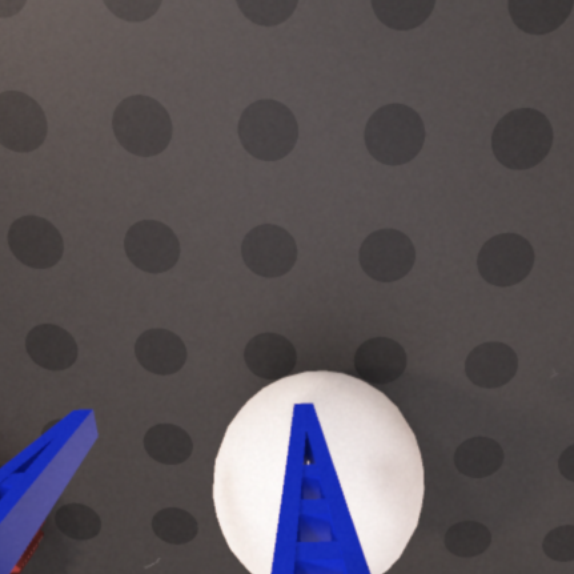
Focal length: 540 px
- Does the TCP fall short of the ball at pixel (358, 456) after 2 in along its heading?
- no
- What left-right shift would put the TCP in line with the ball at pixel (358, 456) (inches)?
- 1.2 in right.
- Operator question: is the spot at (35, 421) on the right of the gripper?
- no
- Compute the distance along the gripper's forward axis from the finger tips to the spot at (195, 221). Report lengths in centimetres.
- I'd say 6.8 cm.
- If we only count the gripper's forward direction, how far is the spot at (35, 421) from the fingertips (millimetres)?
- 72 mm ahead.
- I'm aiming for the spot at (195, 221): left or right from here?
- Left, as far as I can tell.
